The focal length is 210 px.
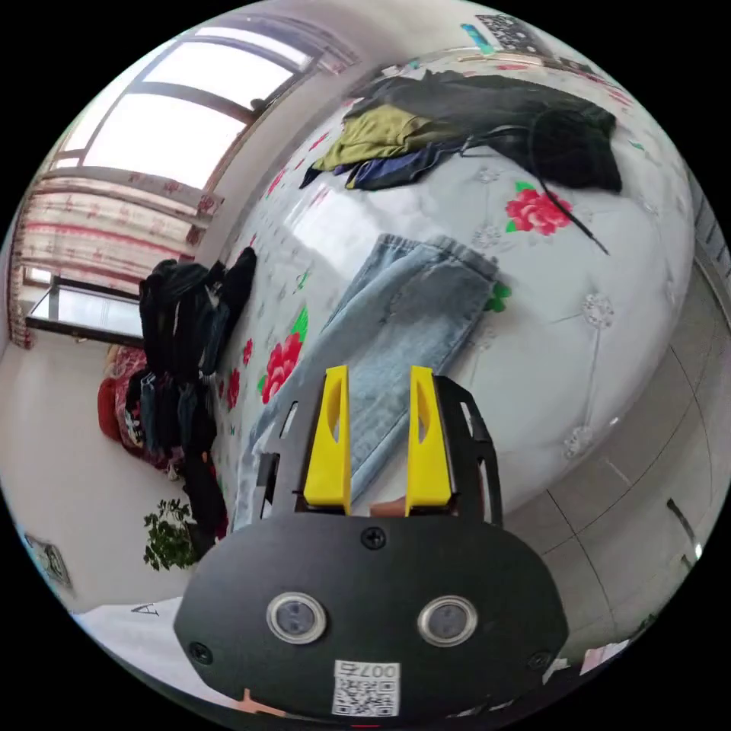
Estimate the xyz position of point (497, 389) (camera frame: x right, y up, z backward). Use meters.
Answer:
(0.118, -0.016, -0.173)

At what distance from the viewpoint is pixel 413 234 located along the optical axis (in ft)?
0.844

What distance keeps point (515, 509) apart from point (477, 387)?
0.122 metres

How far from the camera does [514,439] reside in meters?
0.157

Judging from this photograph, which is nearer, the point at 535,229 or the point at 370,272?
the point at 535,229

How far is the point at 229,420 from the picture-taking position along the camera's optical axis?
2.151 feet

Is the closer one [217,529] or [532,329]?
[532,329]

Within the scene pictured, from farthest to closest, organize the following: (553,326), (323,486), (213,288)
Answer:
1. (213,288)
2. (553,326)
3. (323,486)

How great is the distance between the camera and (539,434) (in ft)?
0.469

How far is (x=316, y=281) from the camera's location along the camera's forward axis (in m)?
0.390

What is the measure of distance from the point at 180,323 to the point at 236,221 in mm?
1239

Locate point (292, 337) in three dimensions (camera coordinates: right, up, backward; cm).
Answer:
(-15.4, 7.0, -41.7)

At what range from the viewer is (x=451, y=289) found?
184 mm

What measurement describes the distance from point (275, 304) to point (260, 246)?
0.465 metres

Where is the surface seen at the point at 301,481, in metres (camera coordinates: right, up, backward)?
(-0.022, -0.037, -0.064)

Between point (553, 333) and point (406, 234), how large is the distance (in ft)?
0.756

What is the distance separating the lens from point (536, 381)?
15.1 centimetres

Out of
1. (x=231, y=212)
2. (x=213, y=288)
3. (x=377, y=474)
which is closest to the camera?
(x=377, y=474)

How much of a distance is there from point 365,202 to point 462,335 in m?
0.342

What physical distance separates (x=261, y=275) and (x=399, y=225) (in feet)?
1.809

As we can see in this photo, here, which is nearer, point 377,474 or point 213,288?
point 377,474

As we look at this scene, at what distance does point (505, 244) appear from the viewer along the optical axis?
0.587 feet

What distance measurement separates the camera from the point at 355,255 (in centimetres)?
32.7
